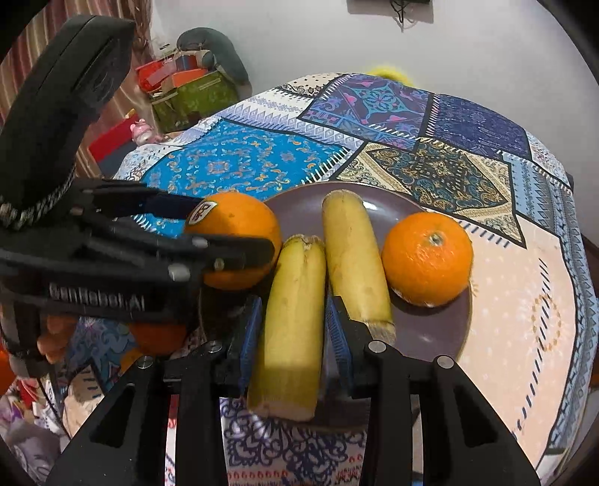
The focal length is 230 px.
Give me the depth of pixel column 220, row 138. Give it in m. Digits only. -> 0.335
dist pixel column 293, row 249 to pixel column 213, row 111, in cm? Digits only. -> 147.4
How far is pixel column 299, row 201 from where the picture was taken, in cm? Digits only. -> 20.2
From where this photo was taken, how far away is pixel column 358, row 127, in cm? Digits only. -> 33.0
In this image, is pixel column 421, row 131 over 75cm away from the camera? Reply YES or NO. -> NO
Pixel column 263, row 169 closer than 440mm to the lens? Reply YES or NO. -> YES
